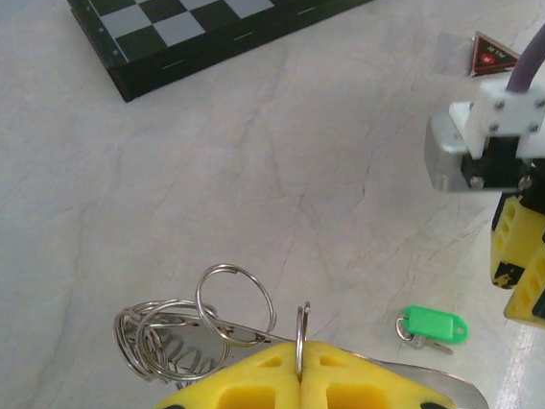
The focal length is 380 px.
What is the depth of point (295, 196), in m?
0.328
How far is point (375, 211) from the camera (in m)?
0.322
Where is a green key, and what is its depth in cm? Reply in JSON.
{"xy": [434, 324], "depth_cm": 27.2}
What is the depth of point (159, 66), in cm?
36.8
